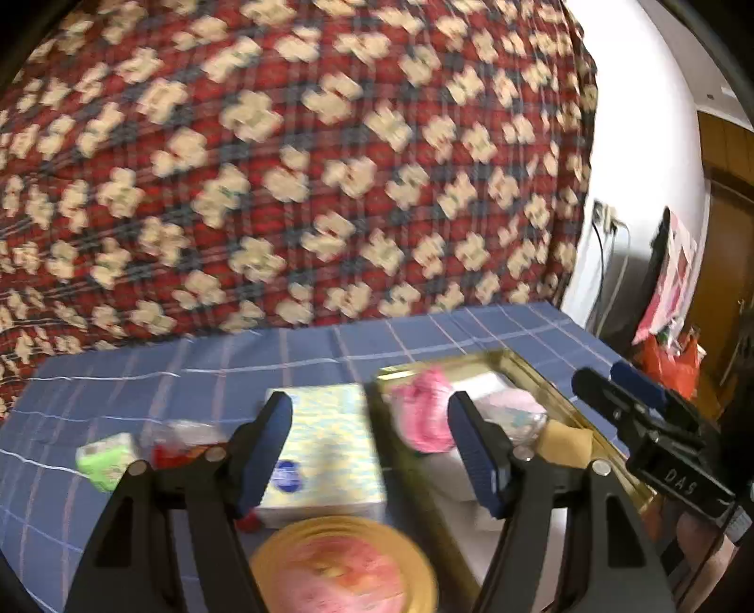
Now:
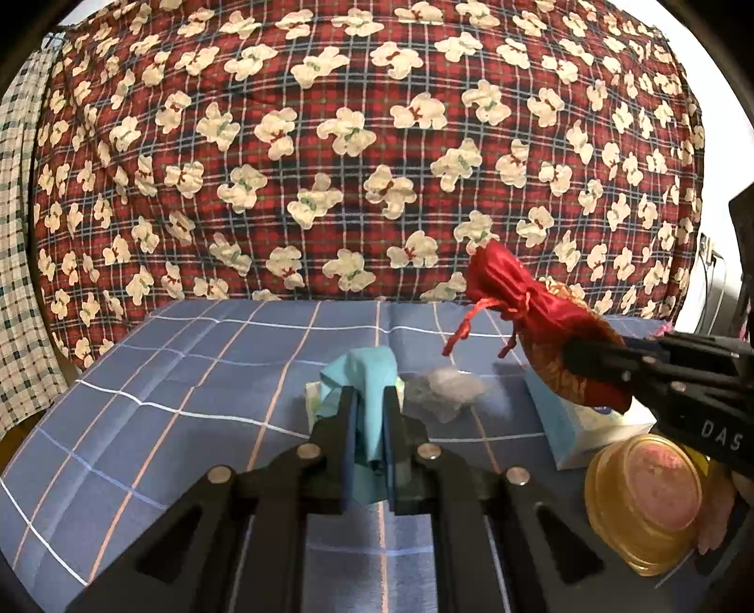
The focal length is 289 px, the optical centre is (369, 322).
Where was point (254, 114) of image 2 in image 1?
[60, 190]
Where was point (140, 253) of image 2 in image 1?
[17, 319]
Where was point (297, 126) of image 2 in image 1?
[88, 196]
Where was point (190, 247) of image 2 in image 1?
[46, 312]
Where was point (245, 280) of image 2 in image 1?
[88, 335]
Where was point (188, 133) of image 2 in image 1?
[23, 215]
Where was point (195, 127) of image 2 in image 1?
[25, 209]
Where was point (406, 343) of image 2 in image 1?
[185, 387]
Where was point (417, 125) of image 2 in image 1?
[177, 167]
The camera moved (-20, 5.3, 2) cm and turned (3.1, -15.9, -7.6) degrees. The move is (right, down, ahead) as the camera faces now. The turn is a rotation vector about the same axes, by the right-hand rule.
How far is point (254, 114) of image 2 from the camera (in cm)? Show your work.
In image 1: (60, 190)
Lens distortion: too large to triangulate
Depth by eye ≈ 29.8 cm
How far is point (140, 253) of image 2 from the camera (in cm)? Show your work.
In image 1: (17, 319)
Lens distortion: too large to triangulate
Depth by eye ≈ 41.0 cm
